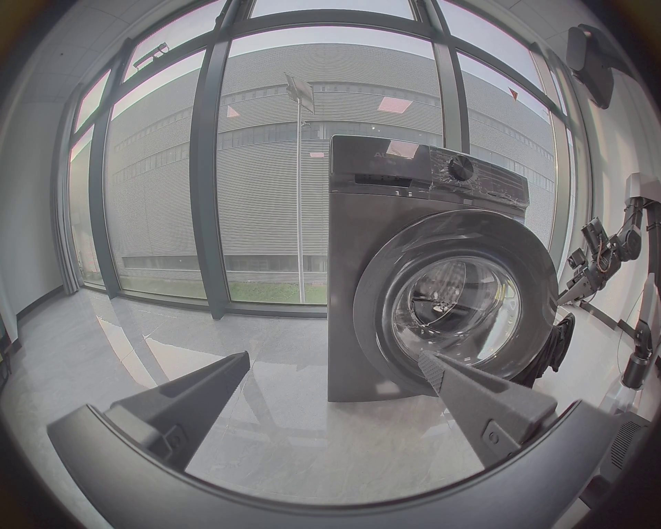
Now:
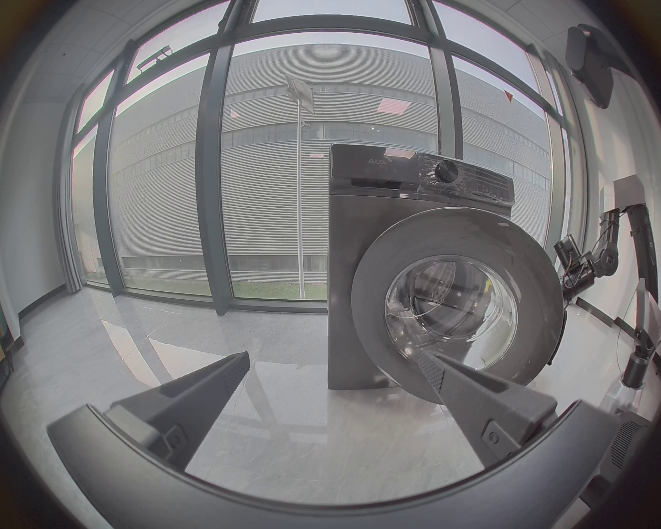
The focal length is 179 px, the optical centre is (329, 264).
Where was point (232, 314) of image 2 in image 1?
[229, 319]
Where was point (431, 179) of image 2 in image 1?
[445, 176]
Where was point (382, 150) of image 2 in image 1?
[387, 143]
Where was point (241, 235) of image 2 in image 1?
[240, 235]
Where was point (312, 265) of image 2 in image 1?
[312, 265]
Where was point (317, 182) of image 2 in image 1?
[318, 180]
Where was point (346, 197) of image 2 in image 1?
[348, 196]
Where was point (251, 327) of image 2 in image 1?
[249, 332]
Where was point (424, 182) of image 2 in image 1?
[437, 179]
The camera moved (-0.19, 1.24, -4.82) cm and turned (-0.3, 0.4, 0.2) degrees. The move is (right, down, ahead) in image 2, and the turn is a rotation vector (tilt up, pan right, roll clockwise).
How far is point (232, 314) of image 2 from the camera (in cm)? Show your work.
Same point in image 1: (229, 319)
Lens distortion: too large to triangulate
Depth: about 112.7 cm
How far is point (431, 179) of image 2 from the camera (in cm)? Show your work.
Same point in image 1: (445, 176)
Lens distortion: too large to triangulate
Depth: about 37.7 cm
